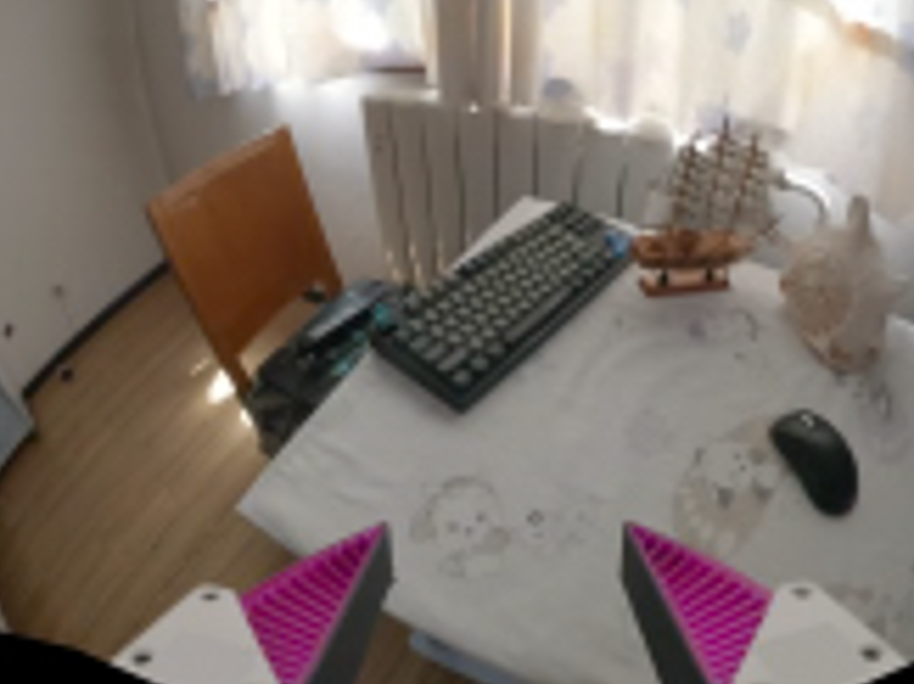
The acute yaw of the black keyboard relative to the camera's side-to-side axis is 48 degrees.
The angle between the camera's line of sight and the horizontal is 44 degrees.
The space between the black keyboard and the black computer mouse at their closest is 9.8 inches.
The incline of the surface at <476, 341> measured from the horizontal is 7 degrees.
